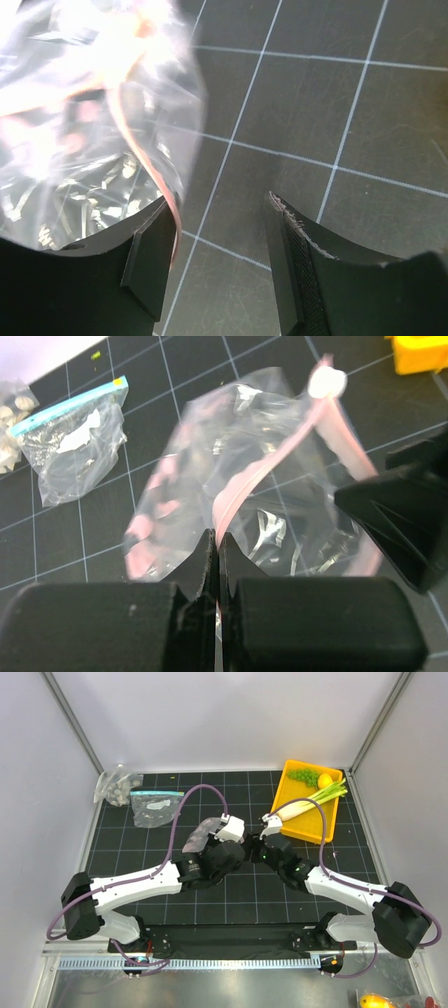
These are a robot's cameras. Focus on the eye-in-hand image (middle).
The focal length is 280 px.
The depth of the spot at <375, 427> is 0.324 m.
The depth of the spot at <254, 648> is 0.032 m.
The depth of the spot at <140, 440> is 0.438 m.
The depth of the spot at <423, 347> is 0.267 m.
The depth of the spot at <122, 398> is 0.465 m.
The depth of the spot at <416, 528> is 0.152 m.
